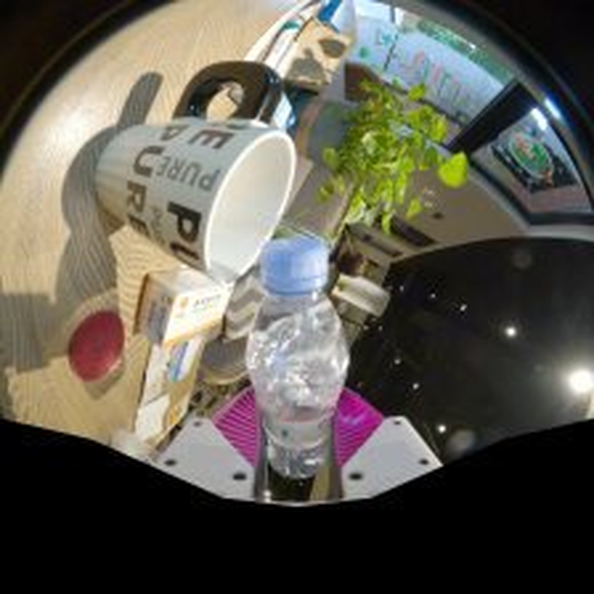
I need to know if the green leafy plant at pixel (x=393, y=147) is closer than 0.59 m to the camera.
yes
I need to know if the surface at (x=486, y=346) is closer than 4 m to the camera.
yes
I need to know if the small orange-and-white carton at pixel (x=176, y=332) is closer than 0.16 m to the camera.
no
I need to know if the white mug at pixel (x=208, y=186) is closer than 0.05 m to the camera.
no
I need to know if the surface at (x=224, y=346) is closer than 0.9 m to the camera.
no
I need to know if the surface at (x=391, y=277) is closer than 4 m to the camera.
no
